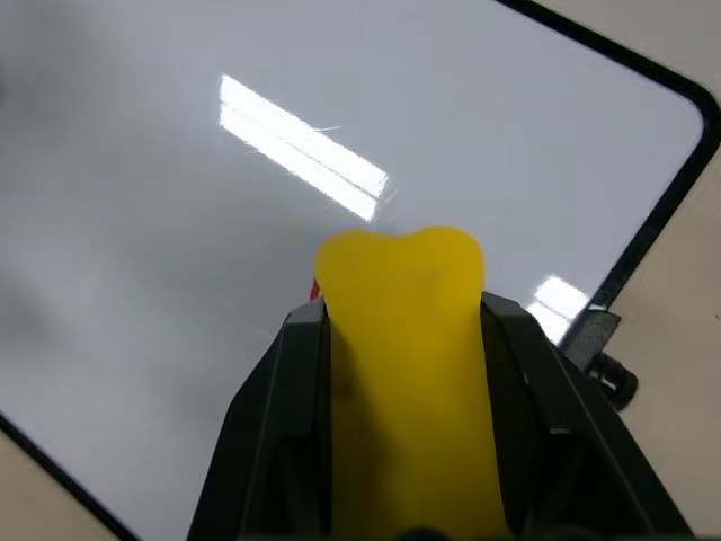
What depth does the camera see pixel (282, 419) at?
6.3 cm
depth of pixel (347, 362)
8.6 cm
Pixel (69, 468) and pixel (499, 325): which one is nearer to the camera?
pixel (499, 325)
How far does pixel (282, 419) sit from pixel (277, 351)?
1.7 cm
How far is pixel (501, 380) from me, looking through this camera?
7.7 cm
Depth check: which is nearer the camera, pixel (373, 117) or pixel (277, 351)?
pixel (277, 351)
